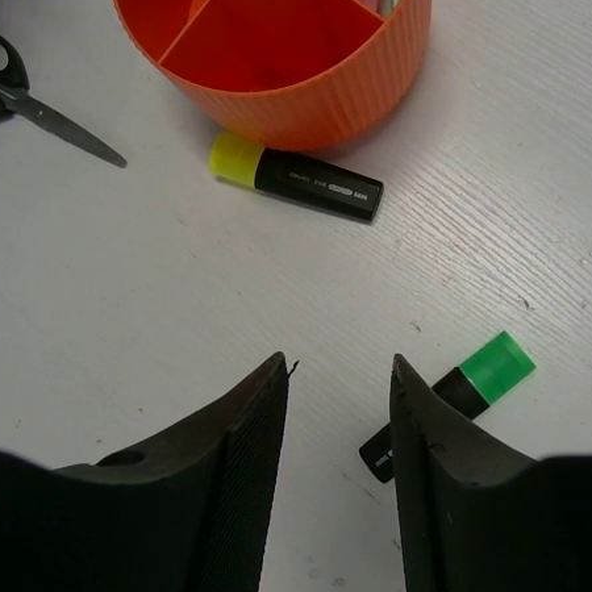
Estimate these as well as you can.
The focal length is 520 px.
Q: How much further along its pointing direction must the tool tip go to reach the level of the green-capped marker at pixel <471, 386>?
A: 58 mm
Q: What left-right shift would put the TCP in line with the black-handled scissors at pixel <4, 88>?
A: left by 239 mm
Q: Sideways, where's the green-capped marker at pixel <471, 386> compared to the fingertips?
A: right by 65 mm
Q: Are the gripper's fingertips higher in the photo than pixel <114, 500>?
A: yes
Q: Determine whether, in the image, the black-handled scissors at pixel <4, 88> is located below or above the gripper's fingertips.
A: above
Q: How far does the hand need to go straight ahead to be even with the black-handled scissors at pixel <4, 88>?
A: 253 mm
